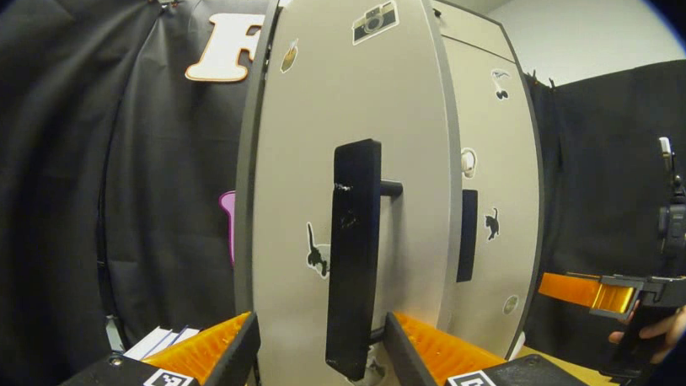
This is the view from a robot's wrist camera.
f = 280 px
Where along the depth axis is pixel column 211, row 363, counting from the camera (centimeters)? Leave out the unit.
7.9
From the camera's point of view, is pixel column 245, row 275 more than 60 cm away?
no
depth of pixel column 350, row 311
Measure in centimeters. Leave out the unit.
12.9
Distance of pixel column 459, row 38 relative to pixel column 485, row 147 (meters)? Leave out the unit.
0.255
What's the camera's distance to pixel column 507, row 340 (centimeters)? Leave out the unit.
36.7
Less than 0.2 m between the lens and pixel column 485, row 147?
no
